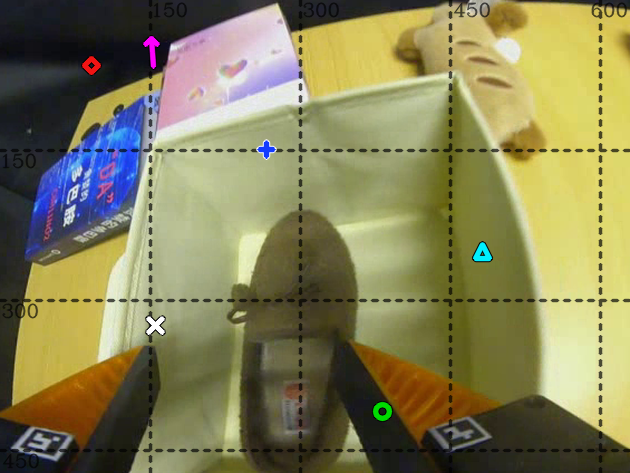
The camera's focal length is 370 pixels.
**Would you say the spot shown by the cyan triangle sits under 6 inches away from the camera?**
nope

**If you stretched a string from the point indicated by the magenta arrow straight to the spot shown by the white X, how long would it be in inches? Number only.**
22.7

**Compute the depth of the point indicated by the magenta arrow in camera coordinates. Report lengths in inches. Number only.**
19.6

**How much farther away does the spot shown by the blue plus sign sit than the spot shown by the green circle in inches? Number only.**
5.1

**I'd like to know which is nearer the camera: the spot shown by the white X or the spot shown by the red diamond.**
spot shown by the white X

